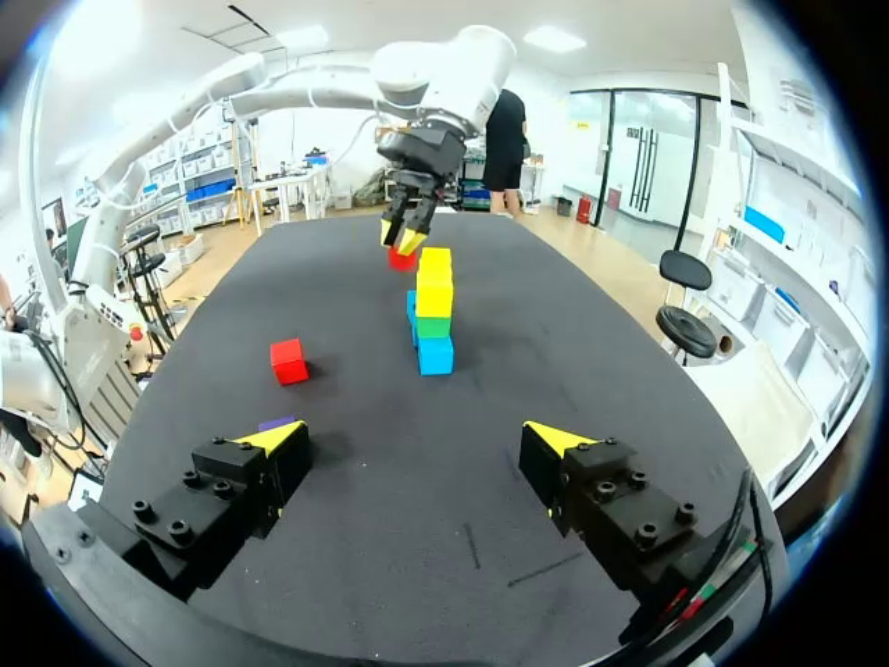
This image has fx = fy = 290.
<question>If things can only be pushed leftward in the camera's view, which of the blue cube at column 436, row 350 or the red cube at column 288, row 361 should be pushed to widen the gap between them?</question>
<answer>The red cube.</answer>
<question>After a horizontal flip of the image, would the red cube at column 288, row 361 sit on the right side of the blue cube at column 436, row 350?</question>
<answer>Yes.</answer>
